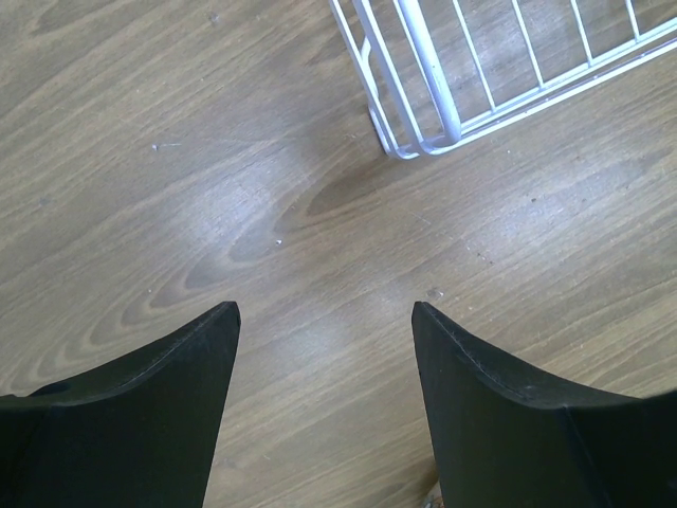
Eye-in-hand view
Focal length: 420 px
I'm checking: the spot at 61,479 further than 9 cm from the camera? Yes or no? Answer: No
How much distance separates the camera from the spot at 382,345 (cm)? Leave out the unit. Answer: 28.7
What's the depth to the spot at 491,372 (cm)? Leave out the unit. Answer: 8.4
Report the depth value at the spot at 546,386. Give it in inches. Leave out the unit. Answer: 2.9
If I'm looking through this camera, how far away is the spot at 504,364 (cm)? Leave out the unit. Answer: 8.9
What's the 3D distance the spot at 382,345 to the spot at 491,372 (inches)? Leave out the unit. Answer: 8.1
